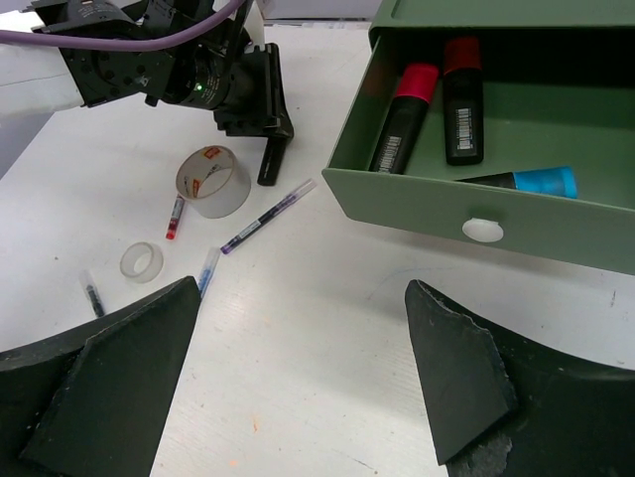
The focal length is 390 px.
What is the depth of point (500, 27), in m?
0.222
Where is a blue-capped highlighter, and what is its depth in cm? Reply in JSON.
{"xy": [526, 182], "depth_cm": 22.9}
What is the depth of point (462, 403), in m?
0.094
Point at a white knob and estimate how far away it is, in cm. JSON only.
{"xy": [482, 230], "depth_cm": 21.4}
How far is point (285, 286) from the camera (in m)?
0.435
